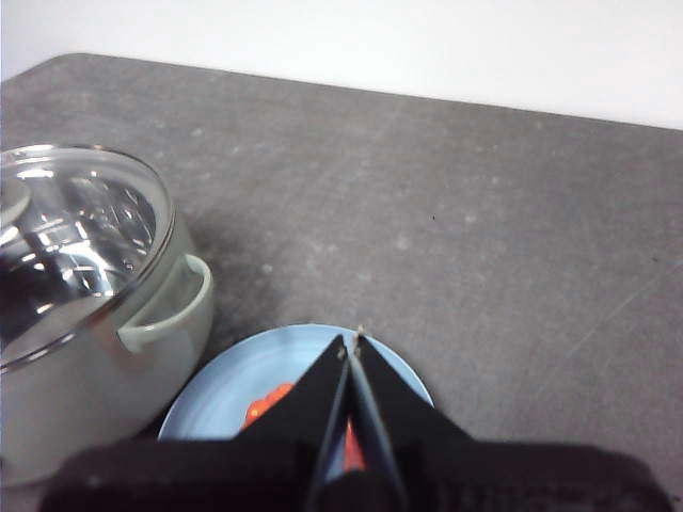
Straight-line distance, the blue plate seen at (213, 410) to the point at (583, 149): 549 millimeters.
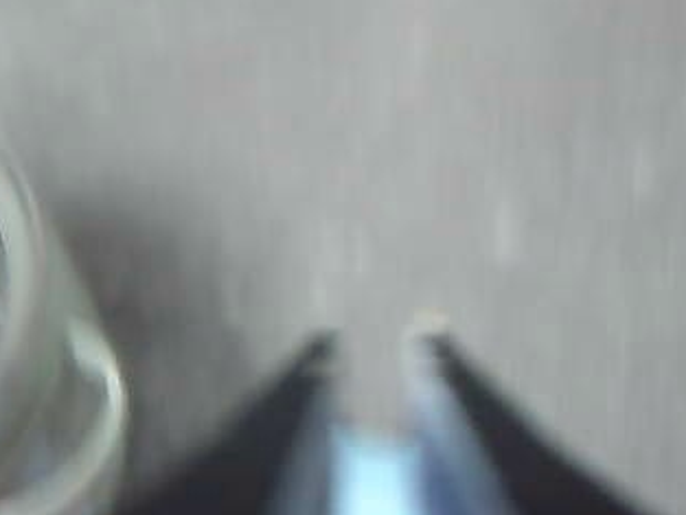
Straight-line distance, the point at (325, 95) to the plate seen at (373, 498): 272 millimeters.
